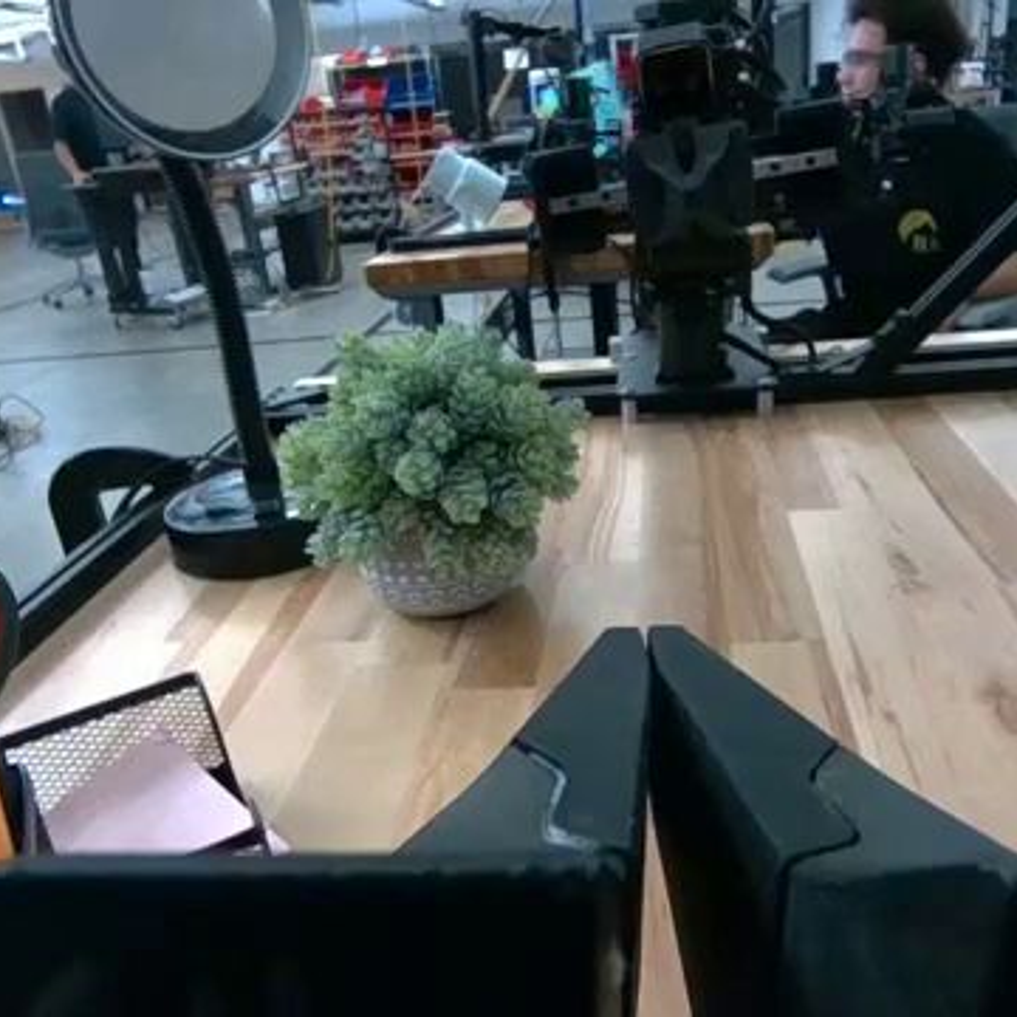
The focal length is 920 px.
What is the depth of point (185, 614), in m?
0.507
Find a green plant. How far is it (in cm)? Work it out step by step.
Pixel: (436, 456)
Opposite edges: (287, 435), (574, 461)
Size in the image = sqrt((574 - 287)^2 + (461 - 435)^2) = 288 px
Actual size ≈ 13.9 cm
Depth = focal length * actual size / size in the image = 920 * 13.9 / 288 = 44.4 cm
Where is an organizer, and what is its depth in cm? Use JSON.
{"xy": [57, 747], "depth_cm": 32.7}
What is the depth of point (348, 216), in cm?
509.3
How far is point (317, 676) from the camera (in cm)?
43.5
